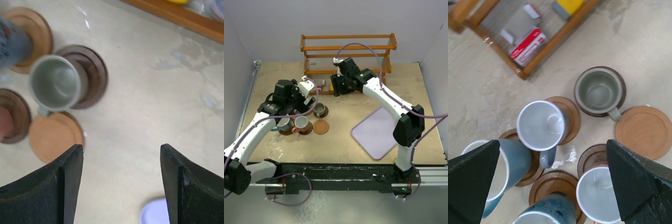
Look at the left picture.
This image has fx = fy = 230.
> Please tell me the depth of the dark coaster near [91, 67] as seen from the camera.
Its depth is about 12.2 inches.
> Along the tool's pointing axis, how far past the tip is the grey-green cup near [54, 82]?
Looks like 6.6 inches.
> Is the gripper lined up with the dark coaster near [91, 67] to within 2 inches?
no
